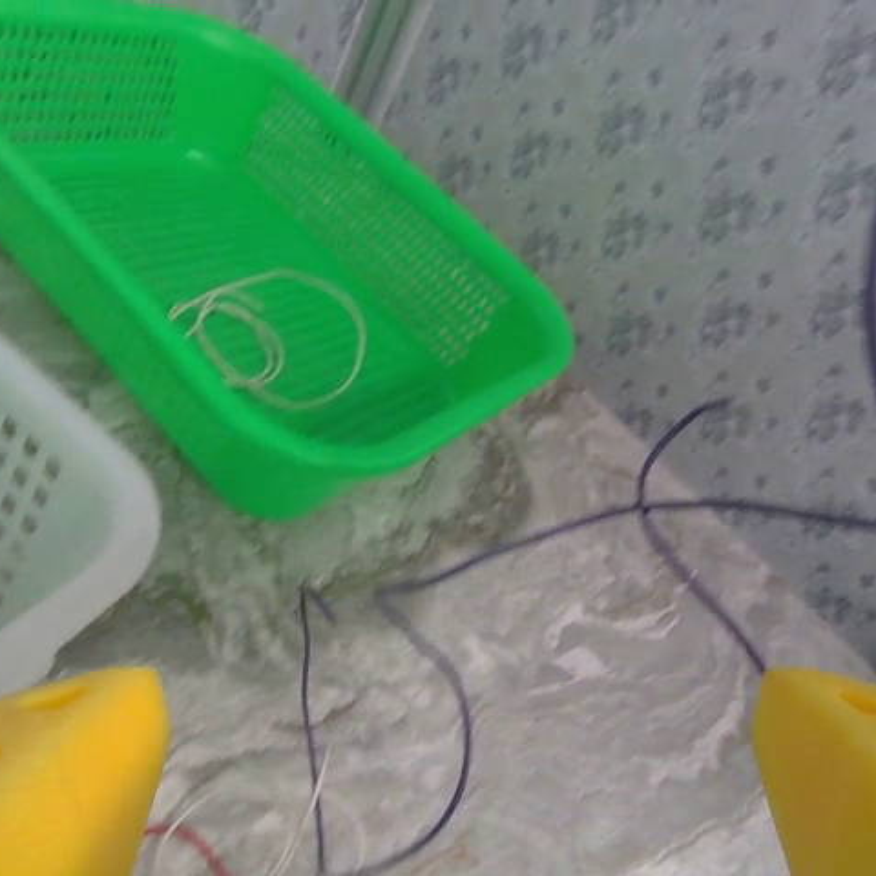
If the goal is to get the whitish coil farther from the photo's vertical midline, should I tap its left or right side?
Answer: right
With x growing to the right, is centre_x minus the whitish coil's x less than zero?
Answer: no
